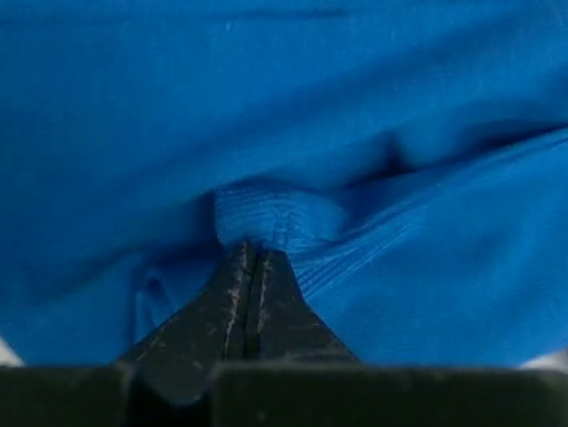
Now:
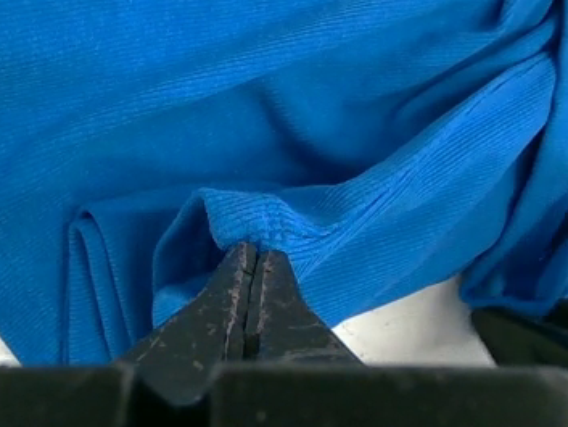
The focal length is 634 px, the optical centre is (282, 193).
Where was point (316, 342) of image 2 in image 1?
on the gripper
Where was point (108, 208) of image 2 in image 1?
[183, 273]
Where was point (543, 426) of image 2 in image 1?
on the gripper
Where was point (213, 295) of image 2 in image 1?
on the gripper
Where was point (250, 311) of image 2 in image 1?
on the gripper
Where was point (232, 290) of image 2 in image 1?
on the gripper
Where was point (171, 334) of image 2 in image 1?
on the gripper
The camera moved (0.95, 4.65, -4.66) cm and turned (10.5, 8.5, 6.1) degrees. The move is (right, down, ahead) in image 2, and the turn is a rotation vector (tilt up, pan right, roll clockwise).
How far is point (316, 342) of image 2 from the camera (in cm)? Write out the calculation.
Match in image 1: it moves with the camera, so can't triangulate
Depth by eye: about 8.9 cm
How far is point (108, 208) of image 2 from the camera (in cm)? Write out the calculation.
Match in image 1: (183, 273)
Lens distortion: small
Without the rotation = (183, 273) rotated by (-10.5, -8.5, -6.1) degrees = (93, 417)
Disparity in y = 417 - 208 = 209 px
Pixels from centre = 417 - 193 = 224 px
Depth = (focal length * move down - pixels from centre * move ahead) / disparity = (634 * 4.65 - 224 * (-4.66)) / 209 = (2948.1 - (-1043.84)) / 209 = 3991.94 / 209 = 19.1 cm
